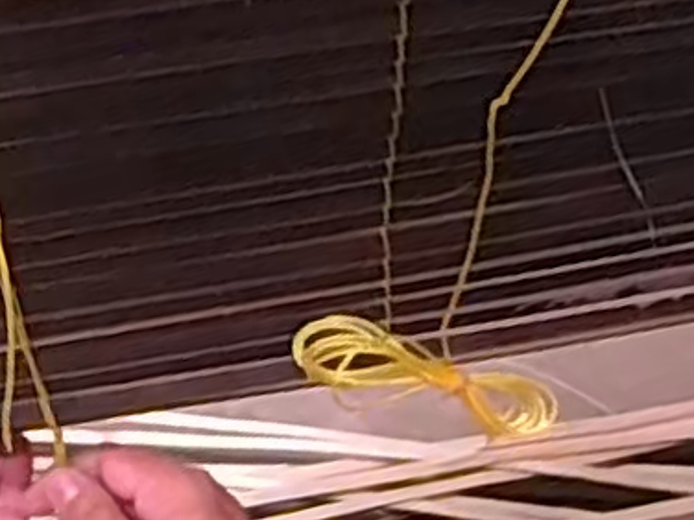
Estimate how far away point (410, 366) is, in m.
0.392
